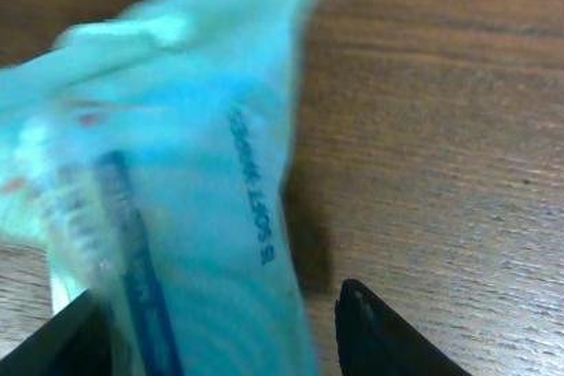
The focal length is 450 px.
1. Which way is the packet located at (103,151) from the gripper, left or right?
left
